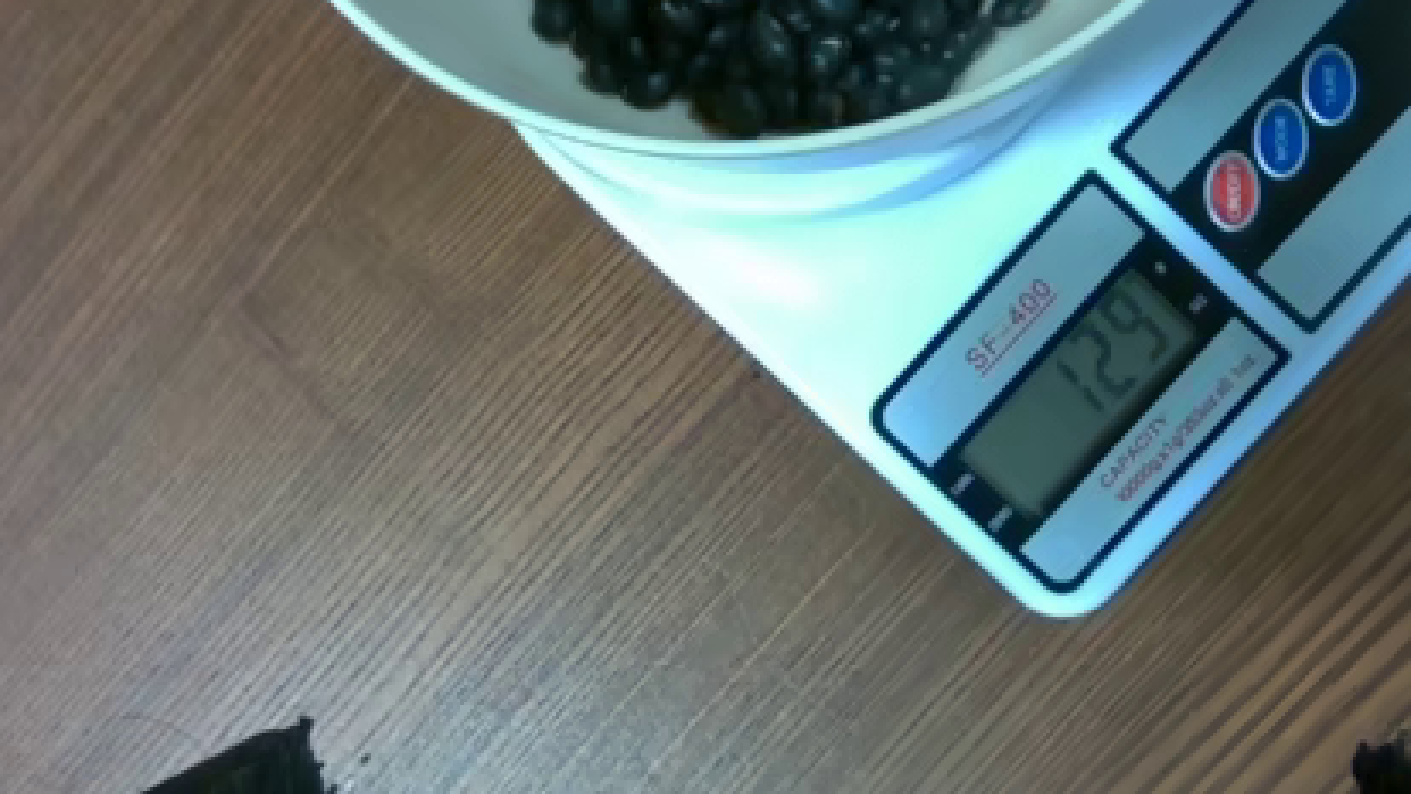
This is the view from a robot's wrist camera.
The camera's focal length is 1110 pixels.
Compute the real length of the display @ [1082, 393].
About 0.051 m.
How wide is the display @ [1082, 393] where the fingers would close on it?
About 0.021 m.
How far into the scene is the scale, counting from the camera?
About 0.223 m.
